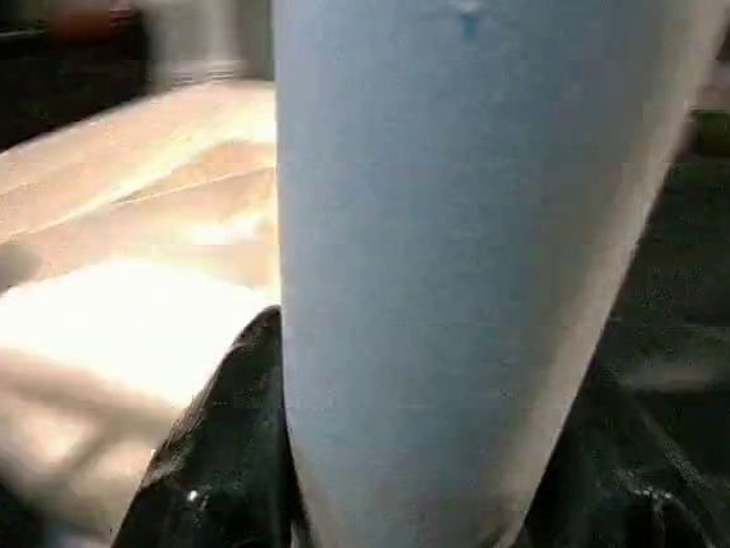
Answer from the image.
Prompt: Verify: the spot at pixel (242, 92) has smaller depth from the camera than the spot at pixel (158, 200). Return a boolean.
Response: false

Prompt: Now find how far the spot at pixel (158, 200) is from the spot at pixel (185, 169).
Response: 5.4 cm

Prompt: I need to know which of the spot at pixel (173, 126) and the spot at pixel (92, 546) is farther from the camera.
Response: the spot at pixel (173, 126)

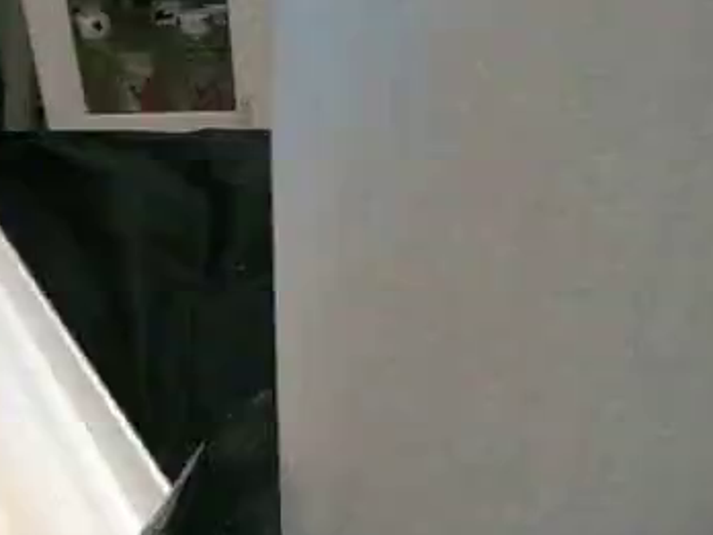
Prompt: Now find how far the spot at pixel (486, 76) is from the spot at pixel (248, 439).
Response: 4.9 cm

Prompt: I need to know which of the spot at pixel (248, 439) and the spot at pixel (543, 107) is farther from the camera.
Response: the spot at pixel (248, 439)

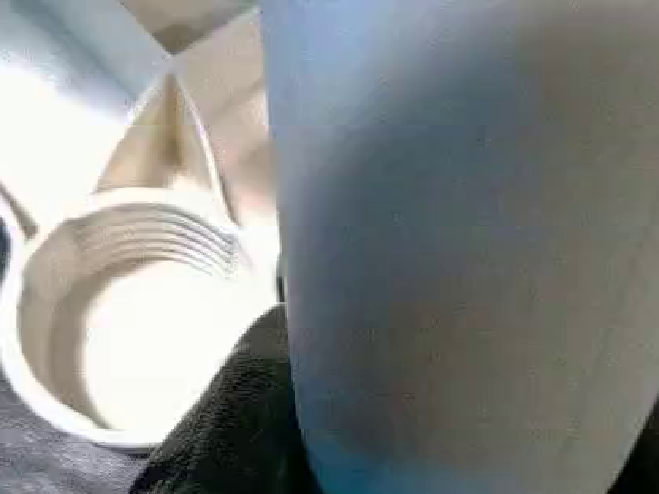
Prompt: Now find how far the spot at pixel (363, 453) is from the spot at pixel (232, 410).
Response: 1.7 cm

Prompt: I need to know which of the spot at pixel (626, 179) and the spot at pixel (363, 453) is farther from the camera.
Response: the spot at pixel (363, 453)

